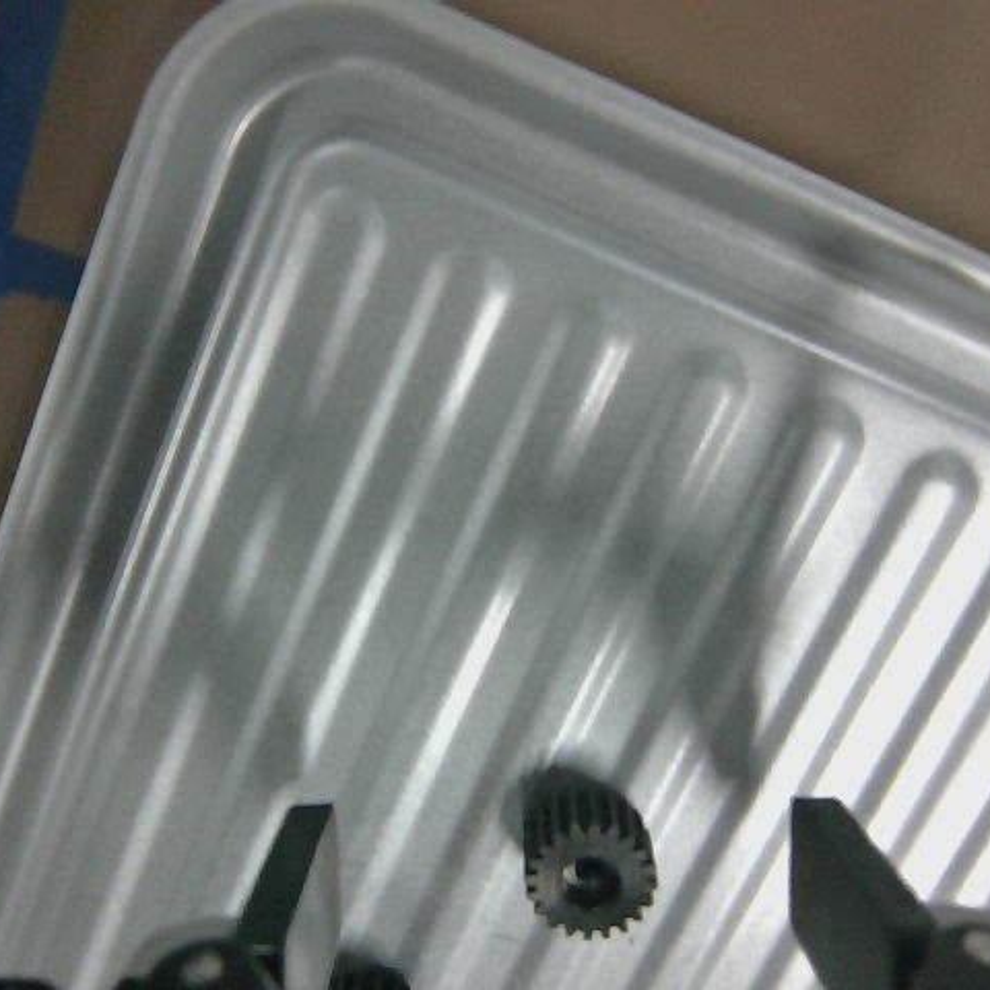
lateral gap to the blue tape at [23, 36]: left by 3.2 inches
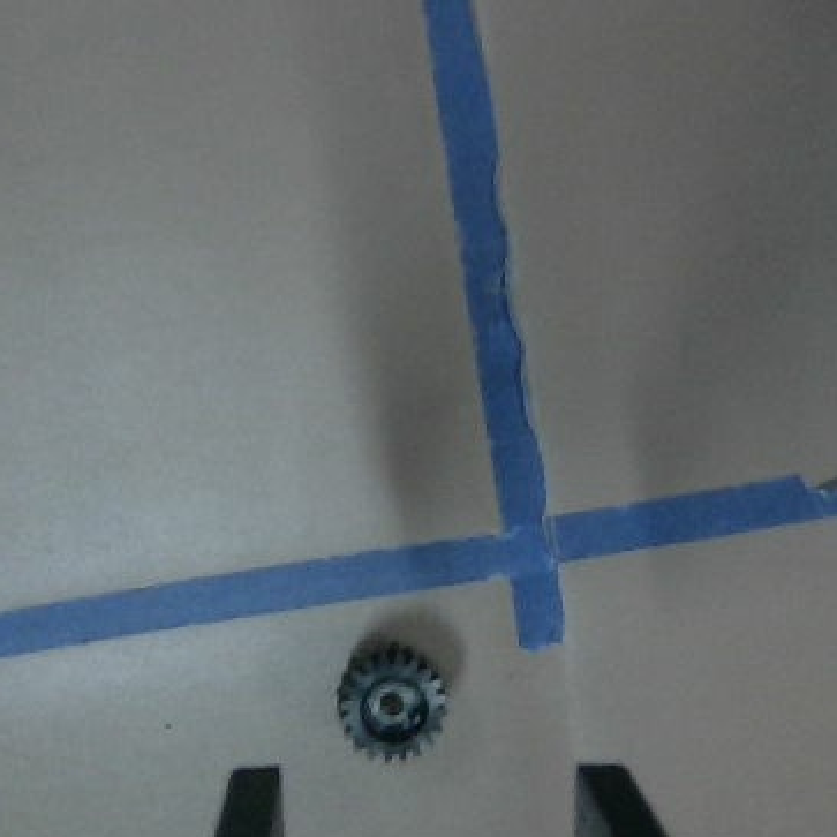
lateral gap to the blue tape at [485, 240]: right by 0.5 inches
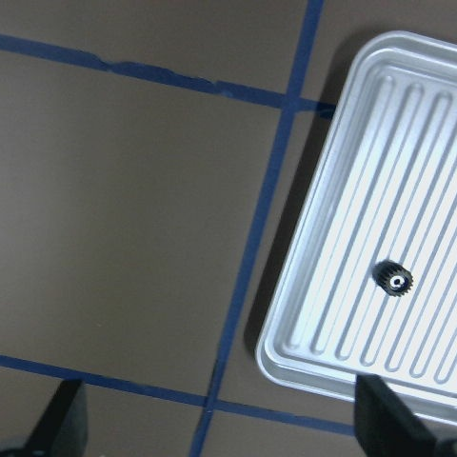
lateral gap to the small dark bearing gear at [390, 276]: right by 5.2 inches
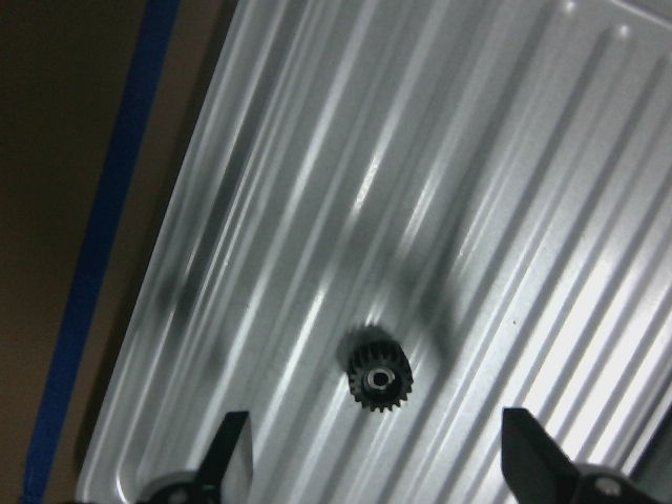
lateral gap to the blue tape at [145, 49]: left by 2.9 inches
